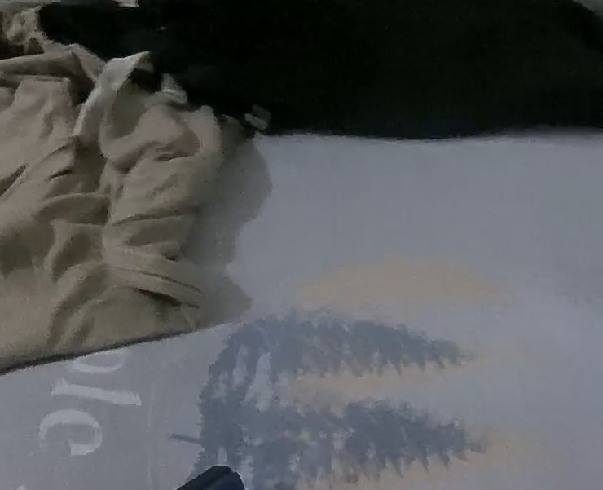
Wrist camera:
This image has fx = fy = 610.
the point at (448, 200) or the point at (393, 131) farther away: The point at (393, 131).
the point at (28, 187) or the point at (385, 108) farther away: The point at (385, 108).
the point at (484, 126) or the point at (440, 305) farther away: The point at (484, 126).
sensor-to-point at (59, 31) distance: 41 centimetres.
